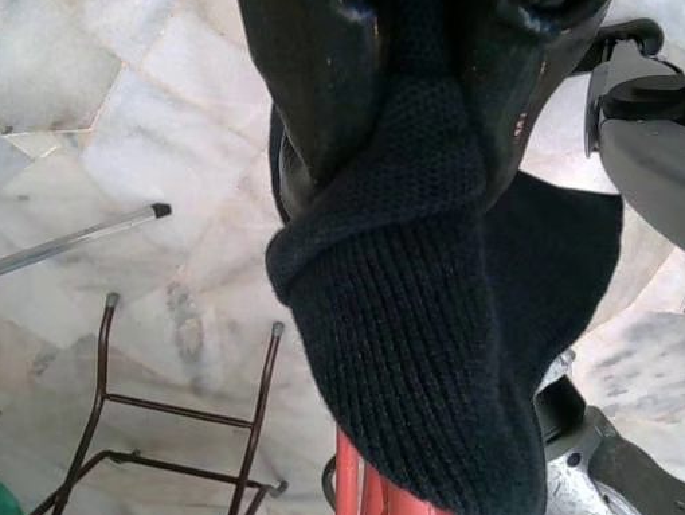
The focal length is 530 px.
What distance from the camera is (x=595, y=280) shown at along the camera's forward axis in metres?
0.141

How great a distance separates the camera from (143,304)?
49.12 inches

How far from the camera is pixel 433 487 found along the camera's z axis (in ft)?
0.202

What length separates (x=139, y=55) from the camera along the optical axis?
918mm

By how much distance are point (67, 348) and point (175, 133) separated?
0.718 m

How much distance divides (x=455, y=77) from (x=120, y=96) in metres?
1.030

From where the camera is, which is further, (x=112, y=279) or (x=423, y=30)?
(x=112, y=279)

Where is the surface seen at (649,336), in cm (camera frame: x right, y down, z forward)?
(60.5, 15.6, 104.0)

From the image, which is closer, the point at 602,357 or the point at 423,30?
the point at 423,30

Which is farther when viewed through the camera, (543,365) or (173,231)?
(173,231)

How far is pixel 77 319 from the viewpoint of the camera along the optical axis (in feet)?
4.304

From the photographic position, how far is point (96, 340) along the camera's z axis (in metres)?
1.345

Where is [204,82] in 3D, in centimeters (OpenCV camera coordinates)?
(-23.8, -30.2, 92.4)

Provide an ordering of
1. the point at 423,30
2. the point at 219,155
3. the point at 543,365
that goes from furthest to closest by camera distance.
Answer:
the point at 219,155, the point at 543,365, the point at 423,30

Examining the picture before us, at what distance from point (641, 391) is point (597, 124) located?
845 mm

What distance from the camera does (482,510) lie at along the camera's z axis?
2.49 inches

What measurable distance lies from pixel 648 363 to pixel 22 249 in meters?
1.369

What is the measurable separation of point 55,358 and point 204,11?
1.004 metres

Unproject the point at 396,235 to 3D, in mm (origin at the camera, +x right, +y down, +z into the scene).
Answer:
(6, -2, 61)

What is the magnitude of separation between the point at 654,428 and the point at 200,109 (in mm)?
1163

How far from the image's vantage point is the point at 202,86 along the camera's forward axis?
0.929m

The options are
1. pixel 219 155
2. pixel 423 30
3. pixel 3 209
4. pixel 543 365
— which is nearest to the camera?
pixel 423 30

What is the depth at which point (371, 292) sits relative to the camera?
0.063 meters
